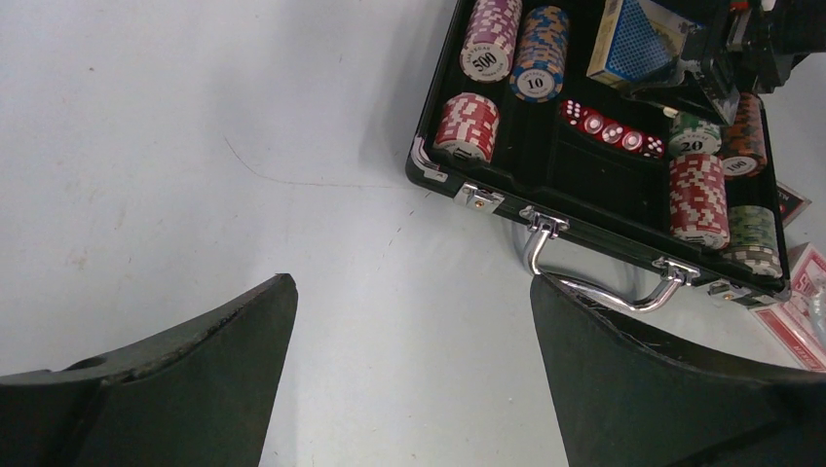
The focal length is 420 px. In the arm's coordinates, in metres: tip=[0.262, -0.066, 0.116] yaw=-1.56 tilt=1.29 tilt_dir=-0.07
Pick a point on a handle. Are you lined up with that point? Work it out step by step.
Handle: pixel (678, 272)
Spot straight below the gripper: (365, 334)
Error right in the image ≈ 0.211 m
Error up in the image ≈ 0.044 m
Image right, in the arm's axes = (cos(yaw), sin(yaw)) = (cos(-1.56), sin(-1.56)) = (0.011, -1.000)
Image up, in the arm's axes = (-sin(yaw), cos(yaw)) = (1.000, 0.011)
Move = error right × image right + error up × image up = 0.211 × (0.011, -1.000) + 0.044 × (1.000, 0.011) = (0.046, -0.211) m
Goal = tip + move = (0.262, -0.066) + (0.046, -0.211) = (0.308, -0.277) m
Length of the move = √(0.046² + (-0.211)²) = 0.216 m
Lined up (within 0.02 m)? 0.216 ≥ 0.02, so no
